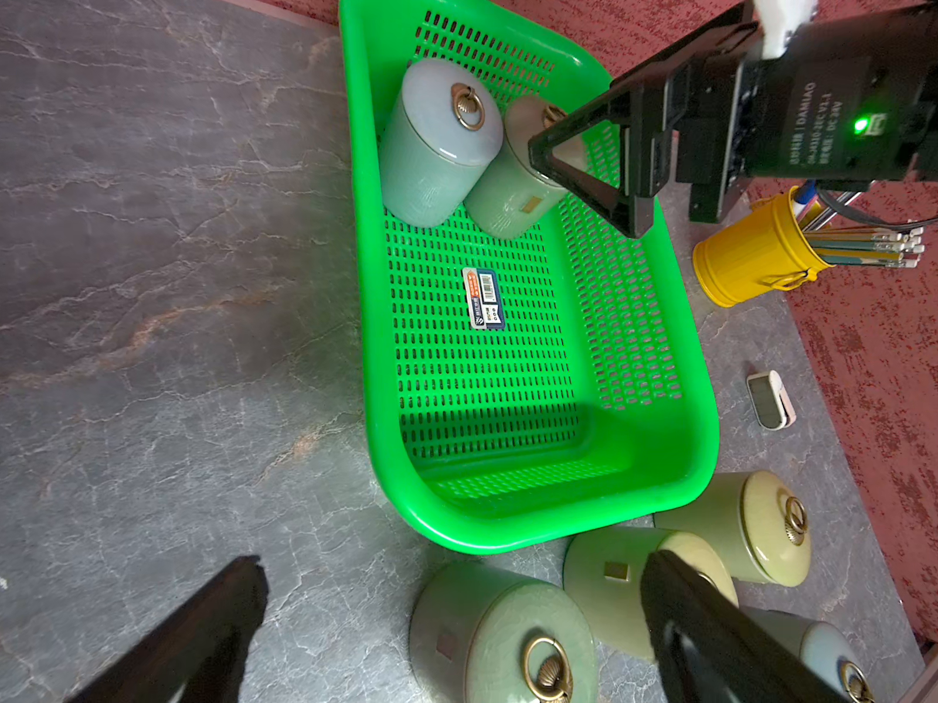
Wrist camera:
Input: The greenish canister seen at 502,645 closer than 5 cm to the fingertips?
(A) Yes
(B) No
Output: (B)
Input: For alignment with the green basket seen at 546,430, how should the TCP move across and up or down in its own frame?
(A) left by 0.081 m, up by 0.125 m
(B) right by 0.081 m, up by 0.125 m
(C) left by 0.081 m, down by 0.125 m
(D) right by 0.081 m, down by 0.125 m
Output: (D)
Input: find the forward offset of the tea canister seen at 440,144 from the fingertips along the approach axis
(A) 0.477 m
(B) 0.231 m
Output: (B)
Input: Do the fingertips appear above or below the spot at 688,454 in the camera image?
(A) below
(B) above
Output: (A)
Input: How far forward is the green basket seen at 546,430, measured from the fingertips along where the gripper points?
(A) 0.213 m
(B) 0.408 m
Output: (A)
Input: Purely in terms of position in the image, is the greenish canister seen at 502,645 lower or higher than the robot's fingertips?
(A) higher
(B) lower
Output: (B)
